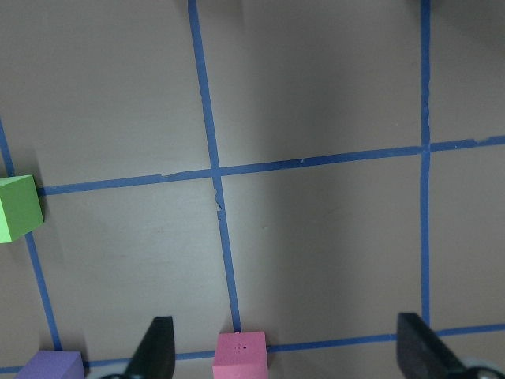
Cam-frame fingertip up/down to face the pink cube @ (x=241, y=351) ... down
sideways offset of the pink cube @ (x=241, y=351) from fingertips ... left 2.9 cm
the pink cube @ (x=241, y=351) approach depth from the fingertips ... 27.0 cm
